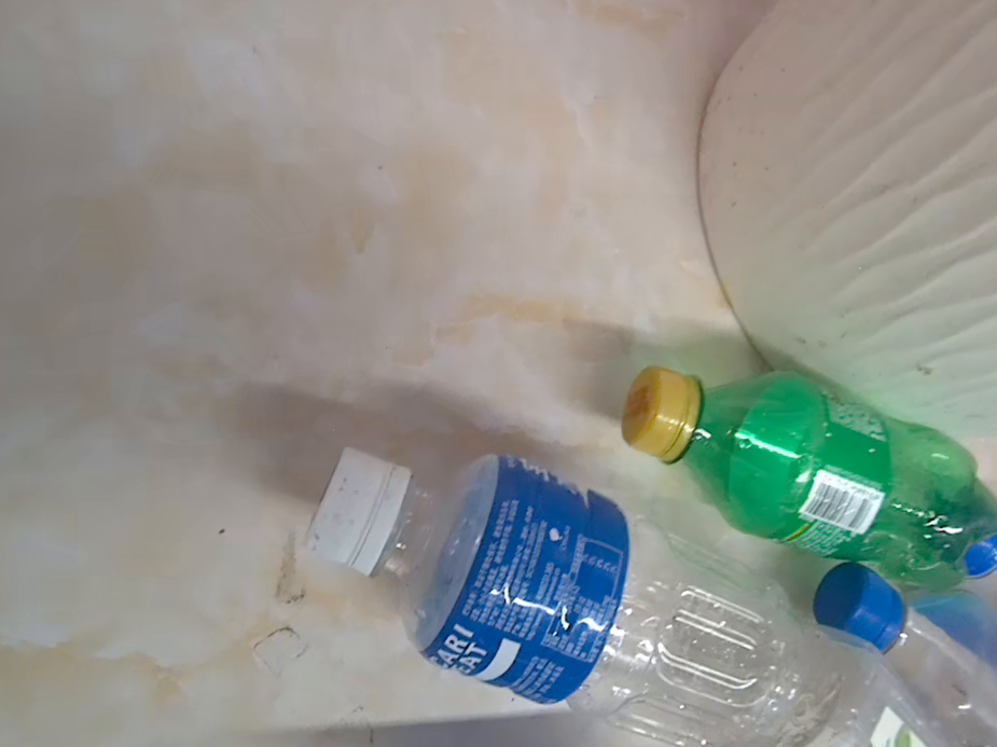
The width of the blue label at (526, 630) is 4 cm.
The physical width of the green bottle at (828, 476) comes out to 6 cm.
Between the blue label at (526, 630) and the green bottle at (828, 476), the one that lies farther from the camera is the green bottle.
